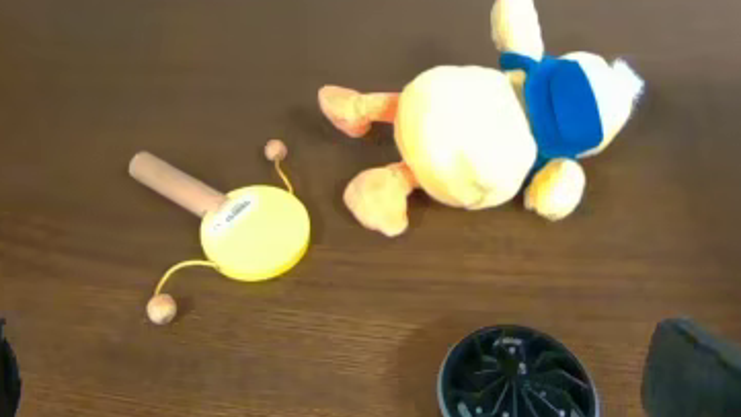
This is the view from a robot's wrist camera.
**Question:** Describe the move, relative to the hand, that would put the fingertips at the black ribbed wheel. I need it in inches. No need to be exact.
**Answer:** That's 2 in right, 4 in down and 3 in forward.

**Question:** If we only count the gripper's forward direction, how far is the rattle from the fingertips? I need it in inches. No need to be exact.
**Answer:** Roughly 7 in ahead of the tips.

**Question:** Relative to the hand, does the rattle fall on the left or right?
**Answer:** Left, I think.

